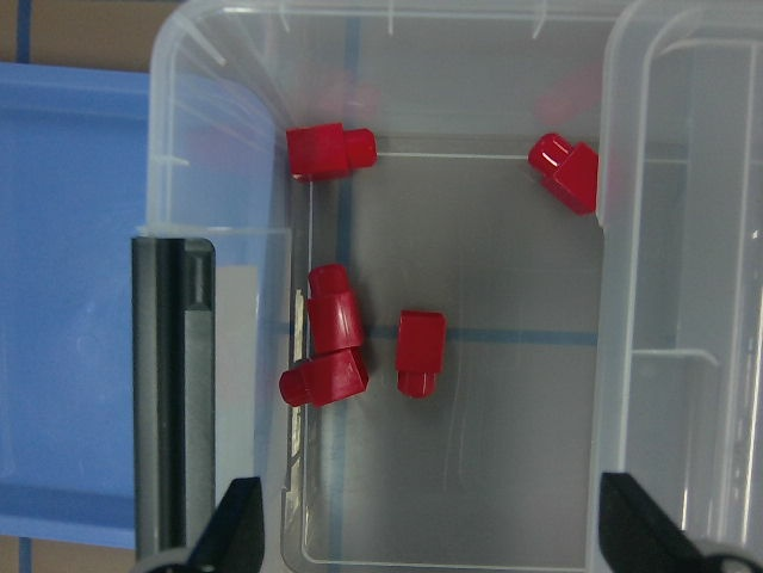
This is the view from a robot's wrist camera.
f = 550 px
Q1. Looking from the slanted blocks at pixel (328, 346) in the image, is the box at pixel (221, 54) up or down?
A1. up

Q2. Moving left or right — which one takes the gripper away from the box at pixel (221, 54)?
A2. right

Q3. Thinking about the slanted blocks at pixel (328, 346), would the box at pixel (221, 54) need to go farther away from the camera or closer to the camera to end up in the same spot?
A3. farther

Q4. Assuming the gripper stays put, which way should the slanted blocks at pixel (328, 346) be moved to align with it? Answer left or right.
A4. right

